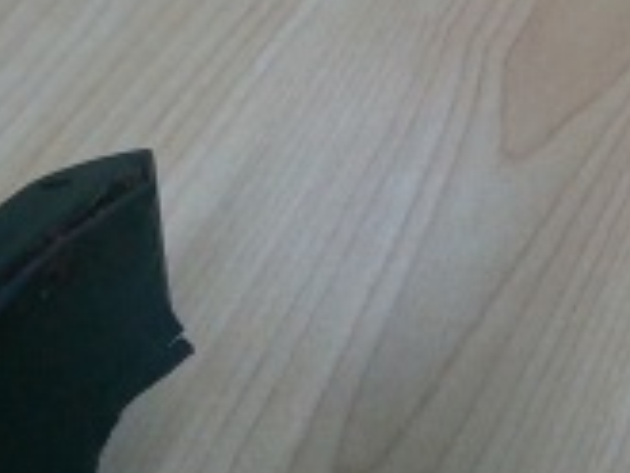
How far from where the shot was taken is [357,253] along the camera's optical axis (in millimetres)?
135

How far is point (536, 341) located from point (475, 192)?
1.12 inches

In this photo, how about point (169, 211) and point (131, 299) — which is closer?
point (131, 299)

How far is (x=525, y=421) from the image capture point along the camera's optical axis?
115 mm

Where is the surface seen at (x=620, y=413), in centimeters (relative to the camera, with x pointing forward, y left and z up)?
(11.3, -4.3, -2.5)

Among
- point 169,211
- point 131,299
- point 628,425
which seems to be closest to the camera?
point 131,299

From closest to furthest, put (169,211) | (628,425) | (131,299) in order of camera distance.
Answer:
1. (131,299)
2. (628,425)
3. (169,211)

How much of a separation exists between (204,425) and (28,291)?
56 mm

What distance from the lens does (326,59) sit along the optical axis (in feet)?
0.524

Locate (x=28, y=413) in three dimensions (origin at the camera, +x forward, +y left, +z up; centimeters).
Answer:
(7.6, 2.3, -1.5)

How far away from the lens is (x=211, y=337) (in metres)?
0.133

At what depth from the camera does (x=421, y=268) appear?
0.131 meters

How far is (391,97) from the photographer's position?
15.2 centimetres

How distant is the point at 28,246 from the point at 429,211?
0.241ft

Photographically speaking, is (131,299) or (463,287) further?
(463,287)

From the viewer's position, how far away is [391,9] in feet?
0.538

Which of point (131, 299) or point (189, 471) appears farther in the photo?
point (189, 471)

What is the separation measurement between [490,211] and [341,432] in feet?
0.139

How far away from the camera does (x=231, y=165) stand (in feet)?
0.492

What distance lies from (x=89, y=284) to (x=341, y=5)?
0.102 m

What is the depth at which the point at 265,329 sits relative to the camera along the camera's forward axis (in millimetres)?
132

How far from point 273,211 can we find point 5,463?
75mm

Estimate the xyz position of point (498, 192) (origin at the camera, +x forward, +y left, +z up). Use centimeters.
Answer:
(13.6, -3.1, 0.7)
